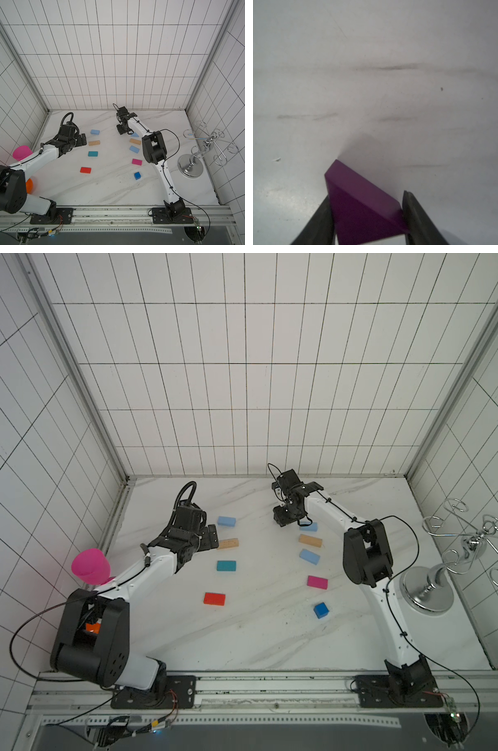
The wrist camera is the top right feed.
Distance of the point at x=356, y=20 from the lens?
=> about 10.1 cm
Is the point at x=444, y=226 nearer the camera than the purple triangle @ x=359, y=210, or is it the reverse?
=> the purple triangle @ x=359, y=210
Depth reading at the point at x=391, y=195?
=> about 10.7 cm
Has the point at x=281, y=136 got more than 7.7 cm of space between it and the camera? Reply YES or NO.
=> YES
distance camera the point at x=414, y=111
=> about 10.5 cm
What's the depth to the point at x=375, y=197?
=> about 9.0 cm
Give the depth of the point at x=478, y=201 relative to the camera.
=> about 10.9 cm
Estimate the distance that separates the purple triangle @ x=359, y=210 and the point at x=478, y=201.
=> about 9.6 cm
